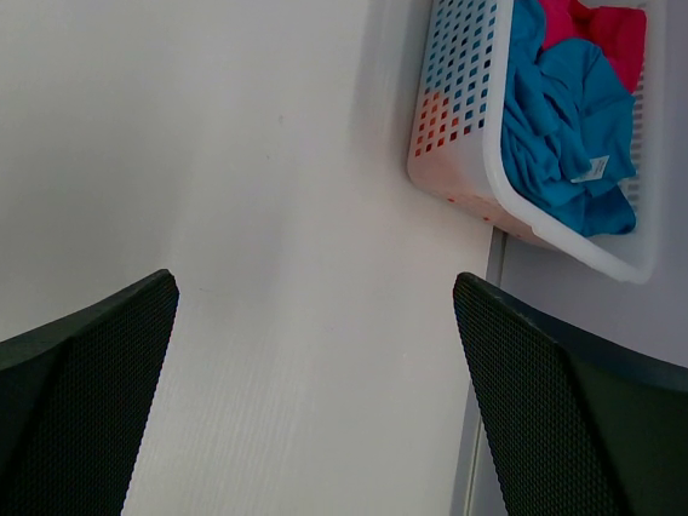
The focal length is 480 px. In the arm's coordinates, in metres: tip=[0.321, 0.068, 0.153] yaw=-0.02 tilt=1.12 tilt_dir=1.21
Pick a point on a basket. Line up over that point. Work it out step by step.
Basket: at (464, 116)
Going straight down, the gripper lands at: (174, 284)
Offset right in the picture ≈ 0.162 m
Offset up in the picture ≈ 0.109 m
Picture right, in the arm's axes = (cos(yaw), sin(yaw)) = (cos(-0.02), sin(-0.02)) = (1.000, -0.020)
Picture up, in the arm's axes = (-sin(yaw), cos(yaw)) = (0.020, 1.000)
Move = offset right × picture right + offset up × picture up = 0.162 × (1.000, -0.020) + 0.109 × (0.020, 1.000) = (0.164, 0.106) m
Target = tip + move = (0.321, 0.068) + (0.164, 0.106) = (0.485, 0.174) m
Length of the move = √(0.164² + 0.106²) = 0.195 m
Lined up already (within 0.02 m)? 0.195 ≥ 0.02, so no
